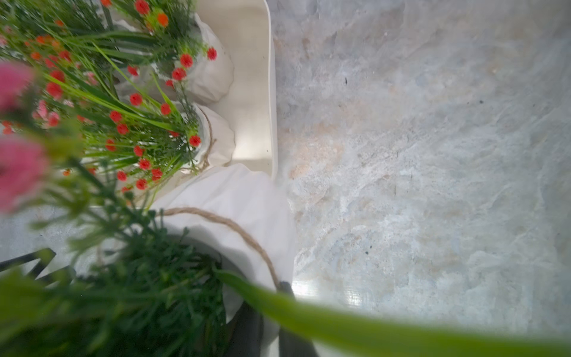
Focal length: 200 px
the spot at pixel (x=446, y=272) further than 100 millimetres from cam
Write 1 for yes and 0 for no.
1
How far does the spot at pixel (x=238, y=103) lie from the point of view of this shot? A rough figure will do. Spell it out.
Three hundred nine millimetres
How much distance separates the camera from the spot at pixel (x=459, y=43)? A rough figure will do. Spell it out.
Two hundred fifty-nine millimetres
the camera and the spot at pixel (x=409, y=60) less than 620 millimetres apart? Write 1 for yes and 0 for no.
1
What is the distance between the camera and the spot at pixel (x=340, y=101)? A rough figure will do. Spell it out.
Two hundred eighty-seven millimetres
